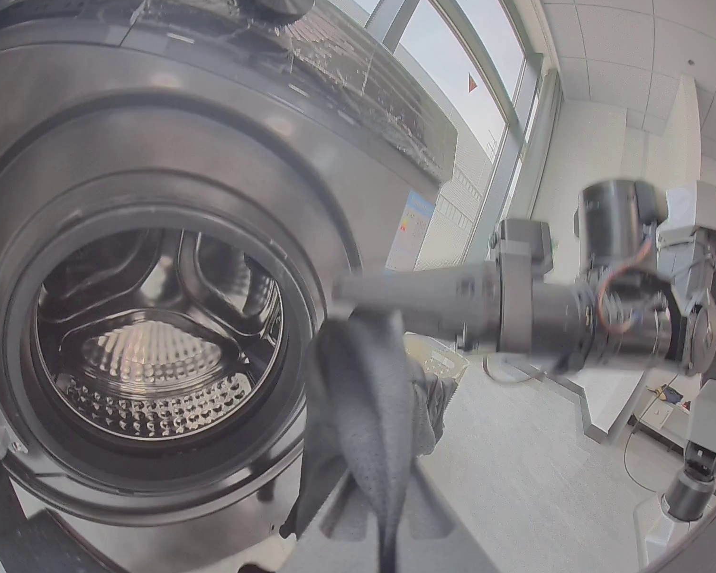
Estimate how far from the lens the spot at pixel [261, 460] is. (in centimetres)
27.8
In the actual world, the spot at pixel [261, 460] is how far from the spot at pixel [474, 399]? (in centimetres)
131.1
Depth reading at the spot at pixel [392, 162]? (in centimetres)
25.3
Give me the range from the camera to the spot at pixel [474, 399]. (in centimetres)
122.5
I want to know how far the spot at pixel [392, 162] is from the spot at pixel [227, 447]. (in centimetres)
39.9
